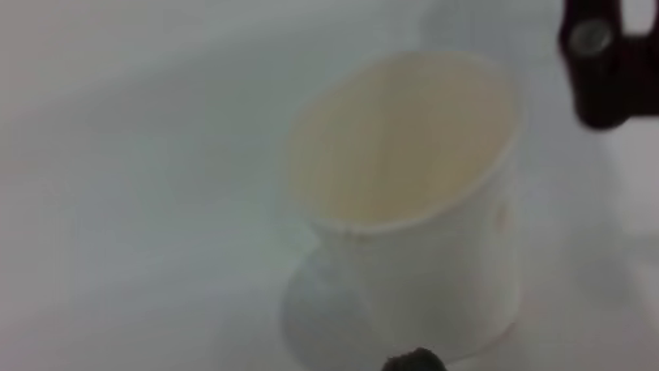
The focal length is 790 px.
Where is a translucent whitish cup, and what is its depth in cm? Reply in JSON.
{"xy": [402, 154], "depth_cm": 26.9}
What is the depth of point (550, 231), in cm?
29.1
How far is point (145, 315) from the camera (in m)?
0.326
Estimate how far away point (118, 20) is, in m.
0.508
